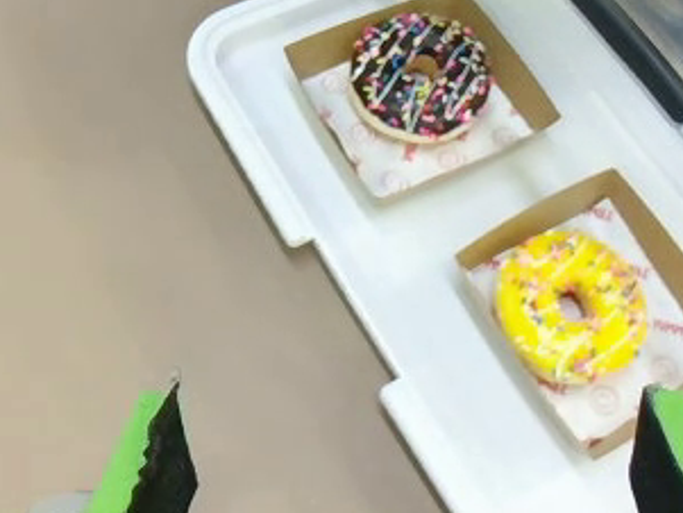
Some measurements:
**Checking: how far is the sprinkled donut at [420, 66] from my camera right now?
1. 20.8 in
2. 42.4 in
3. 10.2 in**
1

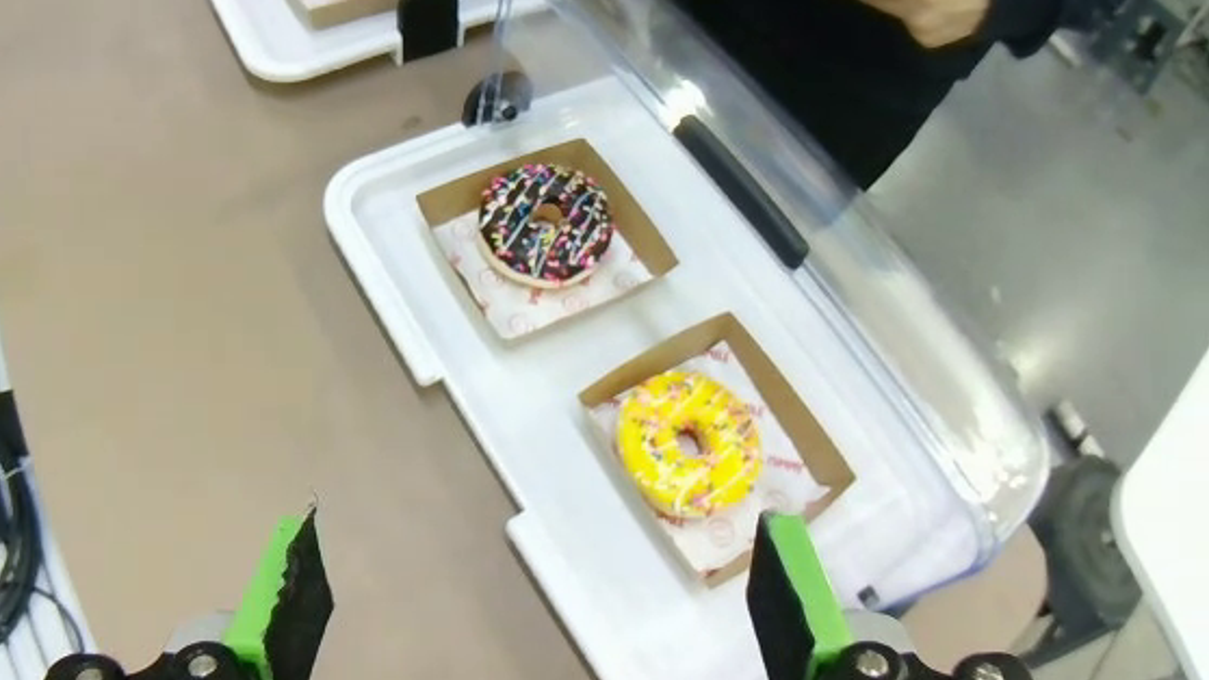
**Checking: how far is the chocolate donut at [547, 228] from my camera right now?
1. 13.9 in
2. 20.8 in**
2

